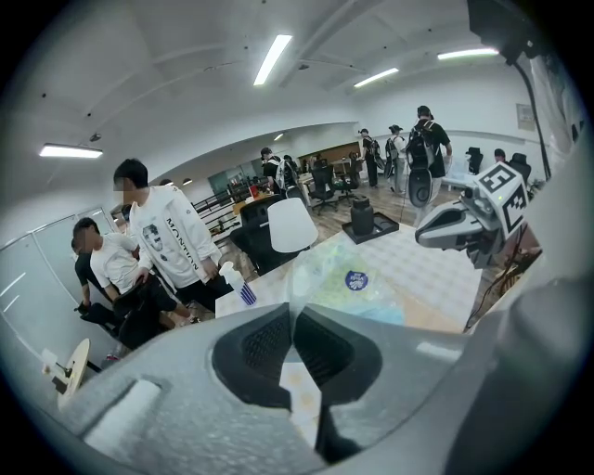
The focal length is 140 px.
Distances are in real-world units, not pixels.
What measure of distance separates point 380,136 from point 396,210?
335.4 cm

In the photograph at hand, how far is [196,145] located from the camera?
7.880 ft

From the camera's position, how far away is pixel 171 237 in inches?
29.49

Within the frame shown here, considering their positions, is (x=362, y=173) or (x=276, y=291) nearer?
(x=276, y=291)

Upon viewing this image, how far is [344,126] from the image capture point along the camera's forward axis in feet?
14.556

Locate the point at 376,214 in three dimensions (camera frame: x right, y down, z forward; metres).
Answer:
(0.591, -0.153, 0.920)

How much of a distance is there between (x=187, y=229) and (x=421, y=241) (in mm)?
1069

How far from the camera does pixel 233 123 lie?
2600 mm

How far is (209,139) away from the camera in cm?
248.9

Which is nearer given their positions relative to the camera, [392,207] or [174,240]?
[174,240]

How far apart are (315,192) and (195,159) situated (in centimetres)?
286.6

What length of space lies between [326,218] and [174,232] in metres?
2.597

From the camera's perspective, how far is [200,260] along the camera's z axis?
33.50 inches

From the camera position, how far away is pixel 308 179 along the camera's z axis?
3363mm

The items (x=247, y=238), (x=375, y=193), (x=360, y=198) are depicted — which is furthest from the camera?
(x=375, y=193)

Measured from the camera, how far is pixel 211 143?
2538 mm

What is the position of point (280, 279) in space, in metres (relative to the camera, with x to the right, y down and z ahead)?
(-0.070, 0.229, 0.711)

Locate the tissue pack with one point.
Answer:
[349, 277]
